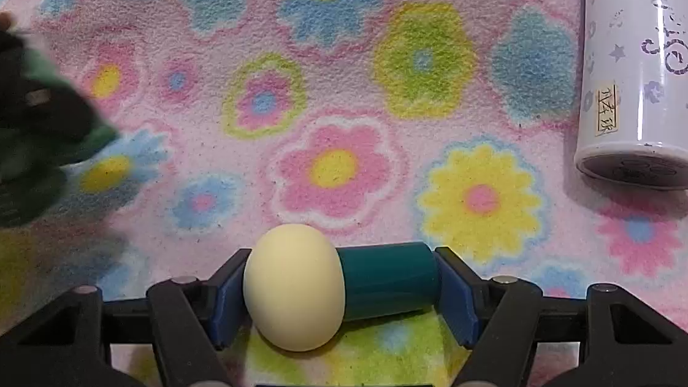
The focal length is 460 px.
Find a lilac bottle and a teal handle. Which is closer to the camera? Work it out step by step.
Lilac bottle: at (649, 90), depth ≈ 14.3 cm
Teal handle: at (387, 278), depth ≈ 11.8 cm
Compare the depths: 11.8 < 14.3
Answer: teal handle
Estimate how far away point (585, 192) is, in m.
0.176
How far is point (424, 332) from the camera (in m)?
0.126
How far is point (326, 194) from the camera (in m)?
0.189
